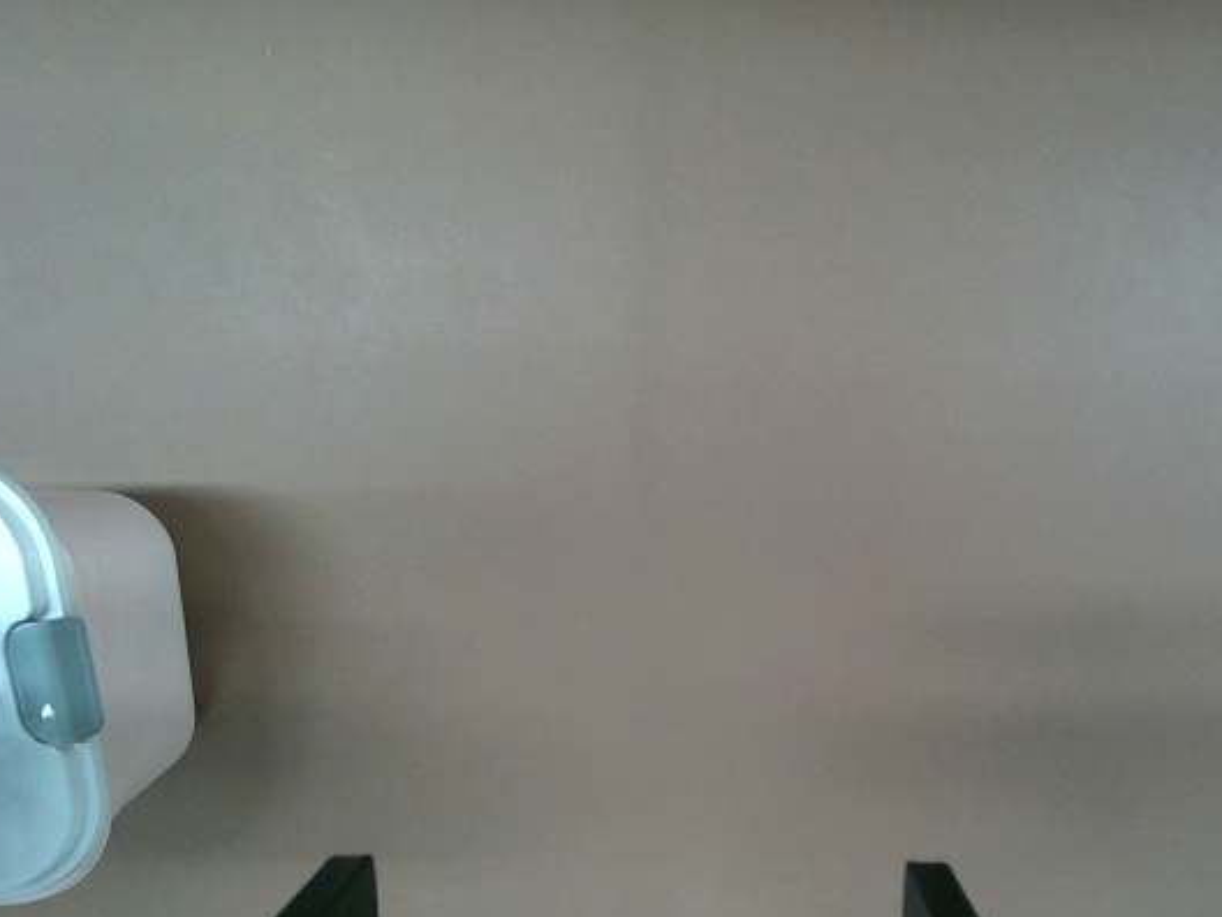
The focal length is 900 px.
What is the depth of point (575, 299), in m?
0.566
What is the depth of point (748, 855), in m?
0.627
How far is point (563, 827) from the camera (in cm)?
62.6
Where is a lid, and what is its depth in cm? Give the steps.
Position in the image: (38, 811)
Endpoints: (37, 508), (37, 897)
Apparent span = 897 - 508 = 389 px
Physical span ≈ 20.4 cm
Depth = focal length * physical span / apparent span = 900 * 20.4 / 389 = 47.2 cm
